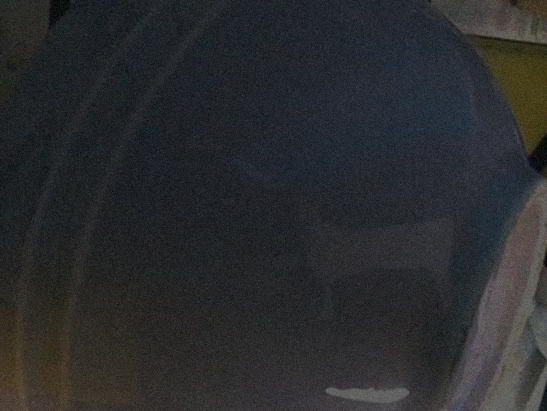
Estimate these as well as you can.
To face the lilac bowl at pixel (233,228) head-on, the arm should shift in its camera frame up.
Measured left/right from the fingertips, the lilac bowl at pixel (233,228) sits 0.006 metres to the left.
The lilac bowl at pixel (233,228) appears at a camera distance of 0.087 metres.
